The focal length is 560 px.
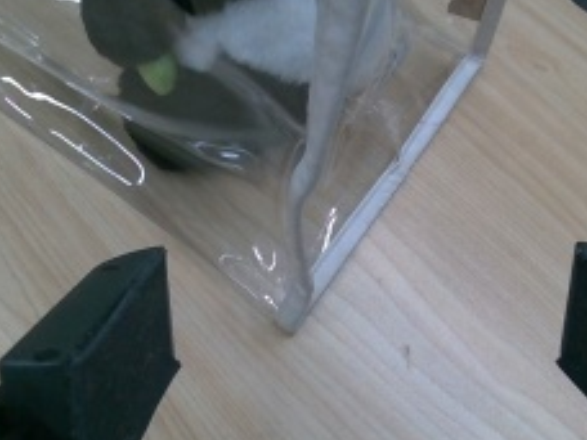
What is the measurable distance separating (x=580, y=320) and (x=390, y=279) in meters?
0.154

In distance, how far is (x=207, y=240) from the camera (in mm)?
240

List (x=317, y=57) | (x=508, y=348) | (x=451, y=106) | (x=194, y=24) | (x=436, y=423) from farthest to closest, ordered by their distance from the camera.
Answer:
(x=451, y=106) → (x=508, y=348) → (x=436, y=423) → (x=194, y=24) → (x=317, y=57)

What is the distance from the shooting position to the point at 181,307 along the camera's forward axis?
0.224 m

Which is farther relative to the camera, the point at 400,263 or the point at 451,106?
the point at 451,106

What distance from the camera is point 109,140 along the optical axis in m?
0.256

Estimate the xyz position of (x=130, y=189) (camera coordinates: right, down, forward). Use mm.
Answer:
(-70, -13, 246)

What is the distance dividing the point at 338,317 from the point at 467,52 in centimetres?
17.8

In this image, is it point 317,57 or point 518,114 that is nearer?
point 317,57

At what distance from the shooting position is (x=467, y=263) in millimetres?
254

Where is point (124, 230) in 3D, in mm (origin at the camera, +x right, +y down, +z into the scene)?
(-70, 4, 236)

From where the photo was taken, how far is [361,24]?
0.106 meters

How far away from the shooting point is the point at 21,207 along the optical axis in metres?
0.235

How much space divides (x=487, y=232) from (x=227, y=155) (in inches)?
5.03

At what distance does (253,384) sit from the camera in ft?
0.701

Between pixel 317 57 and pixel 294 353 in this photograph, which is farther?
pixel 294 353

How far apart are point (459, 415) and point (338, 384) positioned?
0.051 m

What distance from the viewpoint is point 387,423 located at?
21.4 centimetres

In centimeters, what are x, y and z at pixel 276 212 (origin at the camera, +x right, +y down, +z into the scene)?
(-0.7, -0.3, 25.1)

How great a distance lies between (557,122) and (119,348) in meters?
0.298

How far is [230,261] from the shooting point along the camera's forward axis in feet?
0.776

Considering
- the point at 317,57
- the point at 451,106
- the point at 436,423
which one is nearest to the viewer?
the point at 317,57
